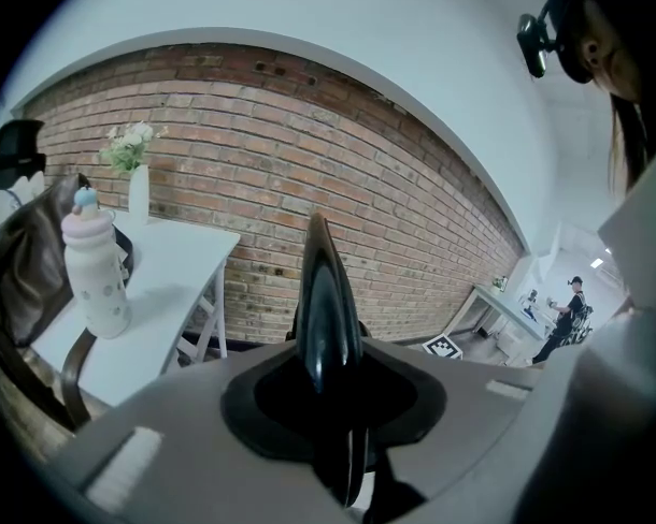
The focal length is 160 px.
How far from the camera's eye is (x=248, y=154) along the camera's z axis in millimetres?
467

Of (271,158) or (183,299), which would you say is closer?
(183,299)

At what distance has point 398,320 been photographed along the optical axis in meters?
1.108

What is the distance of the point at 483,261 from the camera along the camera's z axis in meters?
1.121

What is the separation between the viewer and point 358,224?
68.8 centimetres

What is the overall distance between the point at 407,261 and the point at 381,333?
607mm

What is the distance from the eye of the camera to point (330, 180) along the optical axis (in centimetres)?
57.7

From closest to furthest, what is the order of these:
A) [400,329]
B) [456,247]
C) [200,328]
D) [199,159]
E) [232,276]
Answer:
[199,159] < [232,276] < [200,328] < [456,247] < [400,329]

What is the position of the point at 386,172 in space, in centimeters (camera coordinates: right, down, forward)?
(24.5, -37.8, 60.7)

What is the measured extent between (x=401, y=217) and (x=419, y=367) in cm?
77.4

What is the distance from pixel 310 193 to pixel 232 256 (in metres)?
0.400

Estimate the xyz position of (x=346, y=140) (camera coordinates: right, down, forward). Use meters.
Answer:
(0.068, -0.455, 0.518)

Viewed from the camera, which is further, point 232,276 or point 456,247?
point 456,247

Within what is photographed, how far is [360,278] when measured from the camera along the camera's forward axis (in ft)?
2.724

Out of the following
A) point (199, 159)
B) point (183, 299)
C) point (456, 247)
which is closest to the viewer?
point (183, 299)

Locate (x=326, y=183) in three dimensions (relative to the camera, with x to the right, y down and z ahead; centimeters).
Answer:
(-0.7, -30.0, 57.8)

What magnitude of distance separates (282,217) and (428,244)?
79.6cm

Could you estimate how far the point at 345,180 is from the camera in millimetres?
589

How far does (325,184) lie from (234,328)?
85.1 cm

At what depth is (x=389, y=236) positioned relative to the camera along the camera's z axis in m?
0.755

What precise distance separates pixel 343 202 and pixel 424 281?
2.551ft

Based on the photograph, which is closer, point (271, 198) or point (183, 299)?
point (183, 299)

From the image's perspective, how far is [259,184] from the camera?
523 mm
